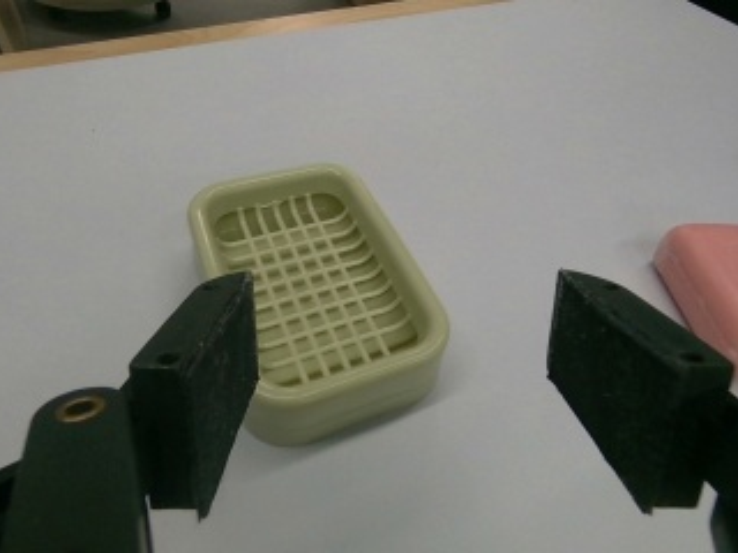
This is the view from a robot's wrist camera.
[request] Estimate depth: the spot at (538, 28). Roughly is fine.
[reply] ~18 inches
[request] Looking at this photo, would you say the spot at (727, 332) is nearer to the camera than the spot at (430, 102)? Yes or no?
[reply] yes
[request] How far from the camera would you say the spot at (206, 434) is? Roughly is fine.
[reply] ~3 inches
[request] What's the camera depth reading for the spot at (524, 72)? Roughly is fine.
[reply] ~16 inches
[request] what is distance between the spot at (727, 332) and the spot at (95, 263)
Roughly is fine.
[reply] ~12 inches
